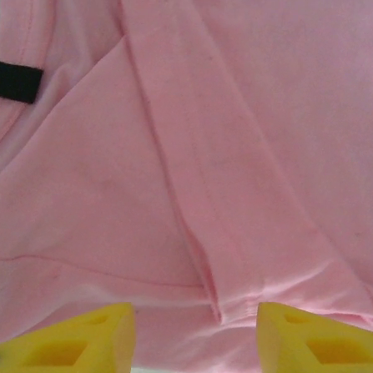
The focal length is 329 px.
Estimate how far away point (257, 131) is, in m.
0.17
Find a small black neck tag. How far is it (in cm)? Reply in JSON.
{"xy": [12, 80], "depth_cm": 14.7}
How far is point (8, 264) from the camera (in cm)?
15.3
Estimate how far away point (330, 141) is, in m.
0.18
